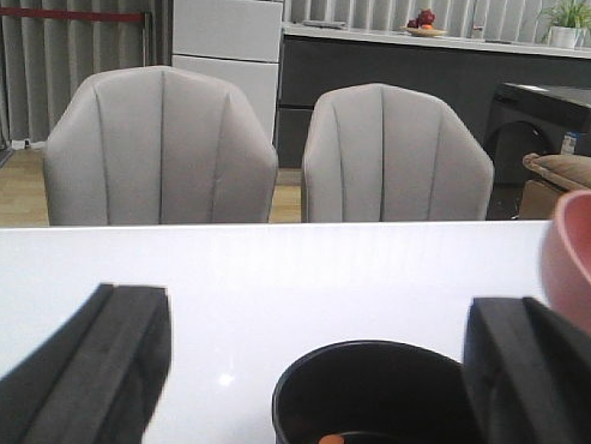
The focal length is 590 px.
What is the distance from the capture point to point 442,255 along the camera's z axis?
0.883 metres

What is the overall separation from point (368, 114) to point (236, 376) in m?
0.961

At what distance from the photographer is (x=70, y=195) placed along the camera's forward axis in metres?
1.202

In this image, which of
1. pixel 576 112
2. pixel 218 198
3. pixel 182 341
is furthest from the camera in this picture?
pixel 576 112

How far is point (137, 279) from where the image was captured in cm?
74.2

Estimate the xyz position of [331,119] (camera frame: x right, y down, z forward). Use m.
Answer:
(0.084, -0.238, 1.353)

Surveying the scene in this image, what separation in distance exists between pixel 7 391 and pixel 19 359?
556 millimetres

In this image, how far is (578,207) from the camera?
14.97 inches

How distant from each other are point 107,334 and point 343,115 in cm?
132.1

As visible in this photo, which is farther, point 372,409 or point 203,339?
point 203,339

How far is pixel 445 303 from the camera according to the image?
0.744m

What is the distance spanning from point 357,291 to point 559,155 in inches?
53.95

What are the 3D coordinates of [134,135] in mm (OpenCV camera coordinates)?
(-349, -190, 1292)

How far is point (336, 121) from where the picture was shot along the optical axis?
1361 millimetres

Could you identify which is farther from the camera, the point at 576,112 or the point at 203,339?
the point at 576,112

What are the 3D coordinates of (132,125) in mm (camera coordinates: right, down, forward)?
(-353, -210, 1288)

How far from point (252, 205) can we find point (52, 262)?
58.7cm

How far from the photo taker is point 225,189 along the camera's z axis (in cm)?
132.5

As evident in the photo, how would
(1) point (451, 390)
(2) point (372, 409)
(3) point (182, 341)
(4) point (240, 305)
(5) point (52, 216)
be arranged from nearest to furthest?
(1) point (451, 390) → (2) point (372, 409) → (3) point (182, 341) → (4) point (240, 305) → (5) point (52, 216)

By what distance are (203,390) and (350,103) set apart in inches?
38.52

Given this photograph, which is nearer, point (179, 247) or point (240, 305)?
point (240, 305)

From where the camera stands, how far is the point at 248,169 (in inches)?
50.94

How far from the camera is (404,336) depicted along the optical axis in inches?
26.05
